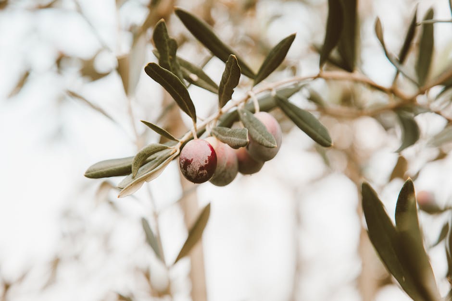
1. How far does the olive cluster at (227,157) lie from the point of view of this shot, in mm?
Somewhere near 282 millimetres.
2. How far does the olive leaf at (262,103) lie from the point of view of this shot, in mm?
Somewhere near 337 millimetres.
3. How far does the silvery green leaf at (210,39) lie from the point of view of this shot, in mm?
Somewhere near 300 millimetres.
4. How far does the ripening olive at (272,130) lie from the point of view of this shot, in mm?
Somewhere near 289 millimetres.
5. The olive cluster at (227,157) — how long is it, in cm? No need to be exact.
It measures roughly 5 centimetres.
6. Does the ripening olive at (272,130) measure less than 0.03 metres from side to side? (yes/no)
Yes.
